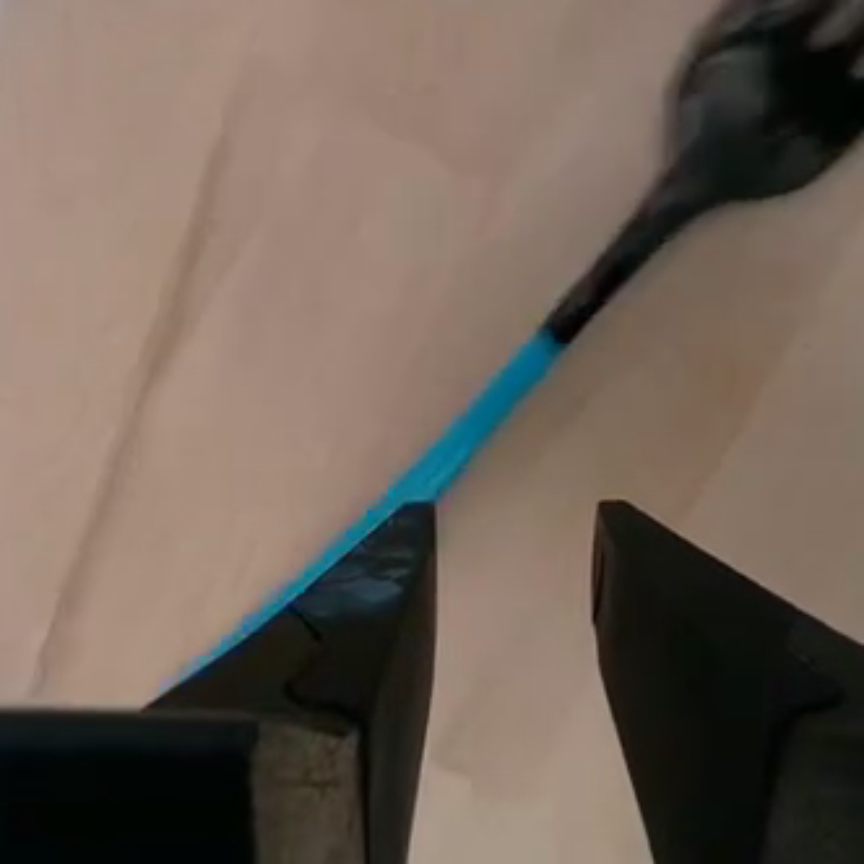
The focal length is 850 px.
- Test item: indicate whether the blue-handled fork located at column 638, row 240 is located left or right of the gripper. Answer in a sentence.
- From the hand's current position, the blue-handled fork located at column 638, row 240 is to the right.
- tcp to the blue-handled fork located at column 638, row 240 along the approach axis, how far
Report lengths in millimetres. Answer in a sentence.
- The along-axis distance from the fingertips to the blue-handled fork located at column 638, row 240 works out to 34 millimetres.
